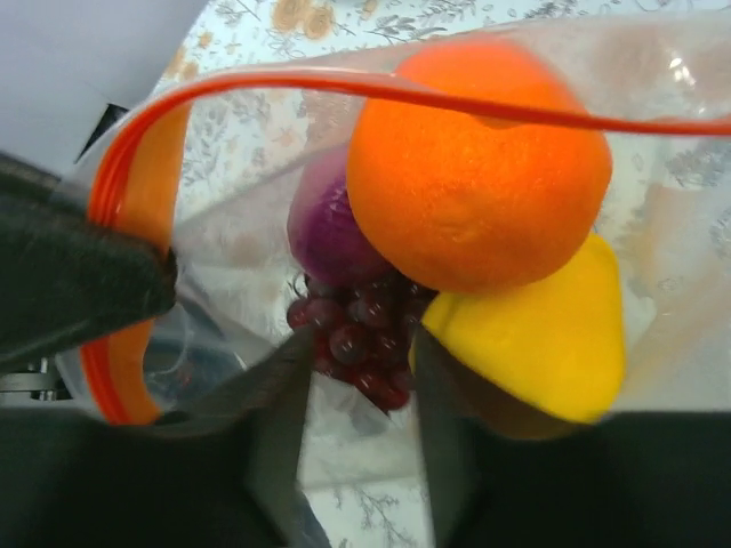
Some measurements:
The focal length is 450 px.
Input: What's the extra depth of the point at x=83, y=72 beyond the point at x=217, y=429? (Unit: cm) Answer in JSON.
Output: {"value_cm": 42.5}
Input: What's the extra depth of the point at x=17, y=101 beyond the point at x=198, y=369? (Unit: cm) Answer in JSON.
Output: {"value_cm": 10.3}
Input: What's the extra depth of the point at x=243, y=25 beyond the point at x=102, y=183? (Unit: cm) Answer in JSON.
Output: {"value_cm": 35.0}
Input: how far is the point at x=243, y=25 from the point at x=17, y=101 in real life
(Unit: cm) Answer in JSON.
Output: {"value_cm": 27.3}
